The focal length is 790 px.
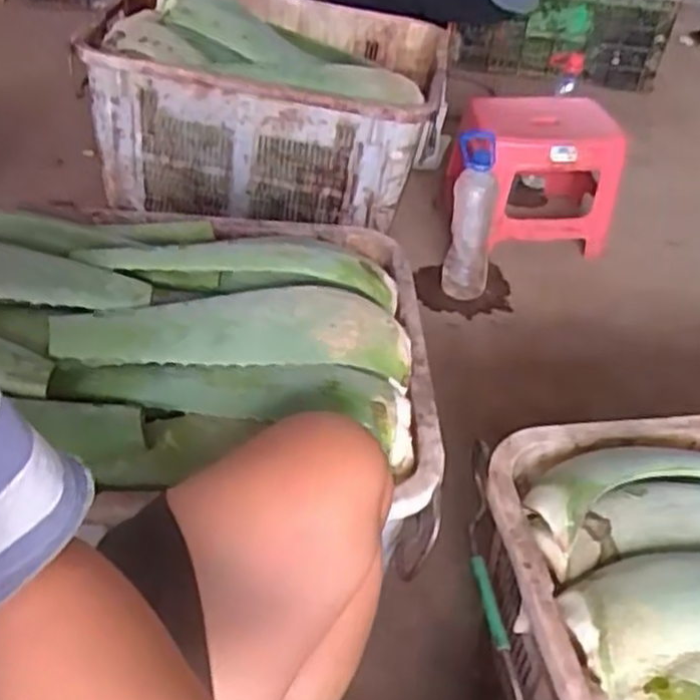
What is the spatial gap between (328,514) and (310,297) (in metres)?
0.32

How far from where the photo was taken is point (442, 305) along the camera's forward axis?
159.9cm

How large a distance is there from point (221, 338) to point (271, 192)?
82.8 cm

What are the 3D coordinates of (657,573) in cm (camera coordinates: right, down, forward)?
(24.9, 18.1, 66.1)

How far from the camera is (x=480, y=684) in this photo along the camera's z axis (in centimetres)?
99.1

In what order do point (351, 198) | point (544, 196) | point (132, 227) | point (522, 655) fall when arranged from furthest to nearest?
1. point (544, 196)
2. point (351, 198)
3. point (132, 227)
4. point (522, 655)

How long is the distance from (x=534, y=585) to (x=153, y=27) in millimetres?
1222

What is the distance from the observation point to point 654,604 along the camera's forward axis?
2.100 ft

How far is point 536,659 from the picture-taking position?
0.75m

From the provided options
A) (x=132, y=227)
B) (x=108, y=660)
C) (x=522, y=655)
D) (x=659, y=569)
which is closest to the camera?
(x=108, y=660)

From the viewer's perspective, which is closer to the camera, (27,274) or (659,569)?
(659,569)

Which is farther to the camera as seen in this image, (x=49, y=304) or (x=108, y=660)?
(x=49, y=304)

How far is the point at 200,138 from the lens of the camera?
59.55 inches

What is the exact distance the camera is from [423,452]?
31.24 inches

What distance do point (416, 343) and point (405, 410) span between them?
0.14m

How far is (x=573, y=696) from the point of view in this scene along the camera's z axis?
24.84 inches

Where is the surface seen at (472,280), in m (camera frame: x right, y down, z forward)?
(0.244, -0.139, 1.591)

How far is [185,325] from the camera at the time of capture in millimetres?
801

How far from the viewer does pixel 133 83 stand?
145.2 centimetres

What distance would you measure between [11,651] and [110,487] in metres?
0.33

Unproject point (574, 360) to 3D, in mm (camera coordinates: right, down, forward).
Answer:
(424, 20, 1528)

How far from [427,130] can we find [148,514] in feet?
3.41

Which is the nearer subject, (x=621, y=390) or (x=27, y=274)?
(x=27, y=274)
